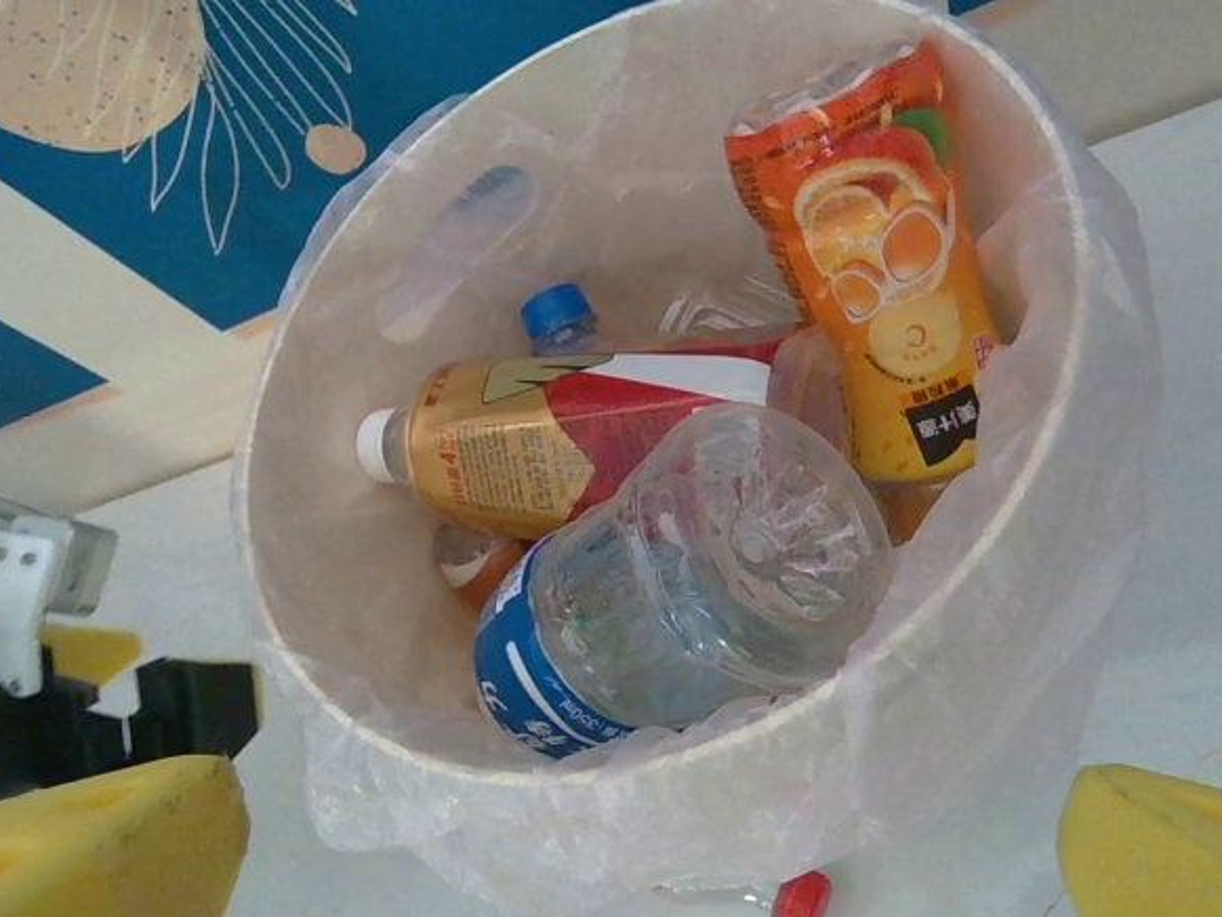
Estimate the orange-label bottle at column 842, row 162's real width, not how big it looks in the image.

roughly 0.053 m

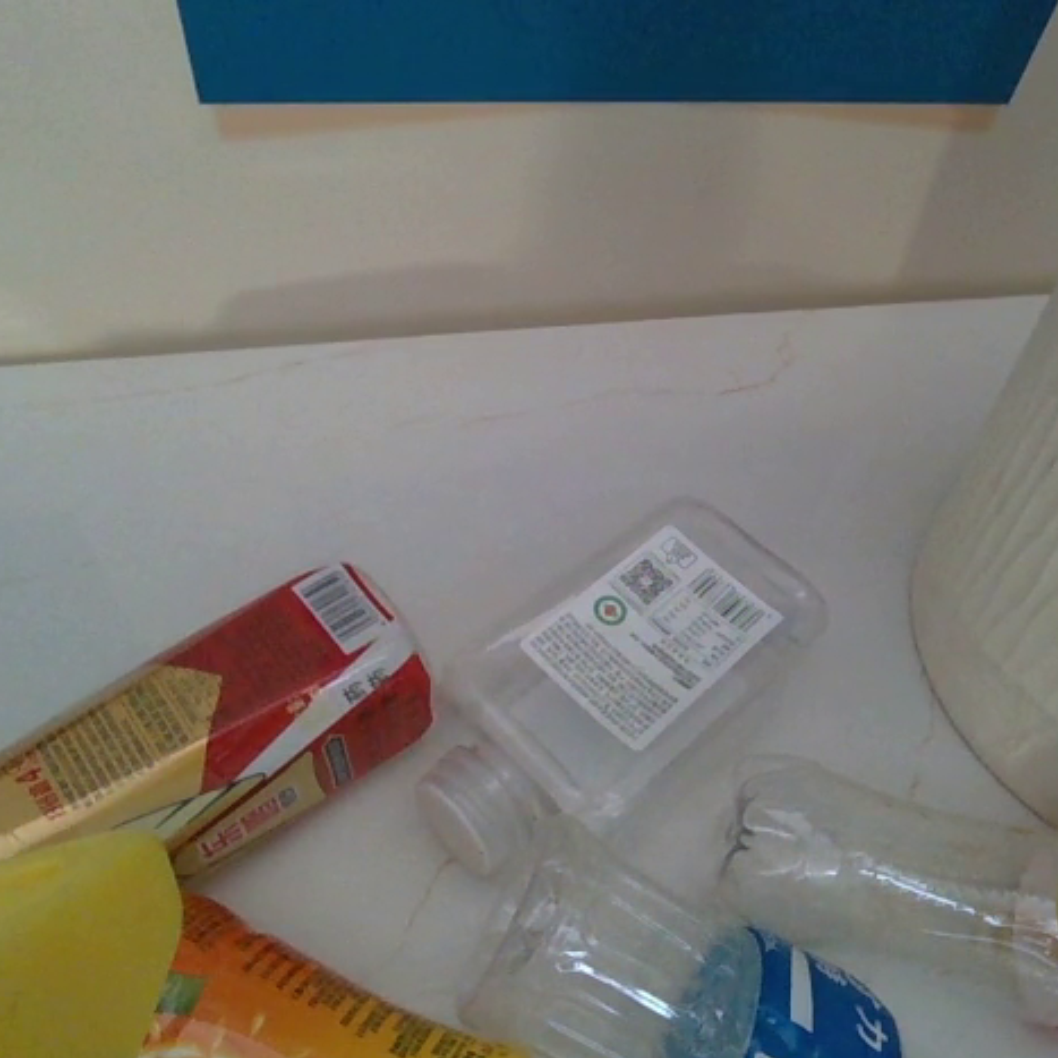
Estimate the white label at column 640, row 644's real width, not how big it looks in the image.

roughly 0.058 m

